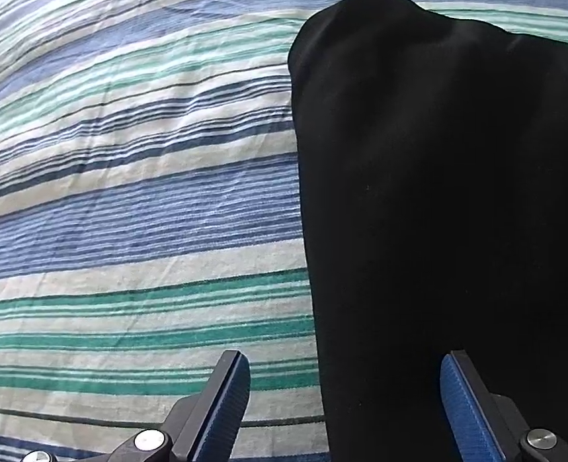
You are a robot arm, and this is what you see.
Question: Between the black pants at x=513, y=241 and the striped bed at x=96, y=188, what's closest to the camera?
Answer: black pants

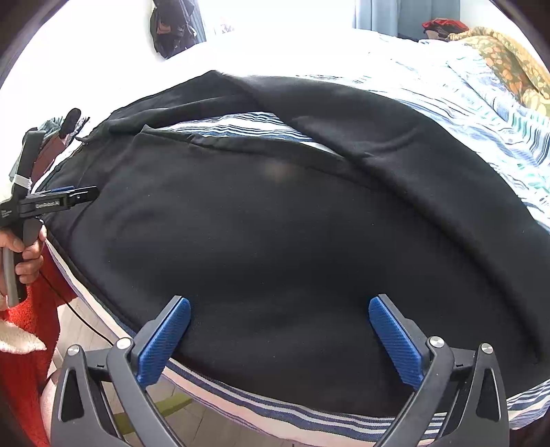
Question: Between the pants at x=275, y=240 and the point at x=229, y=130, what's closest to the camera?
Answer: pants at x=275, y=240

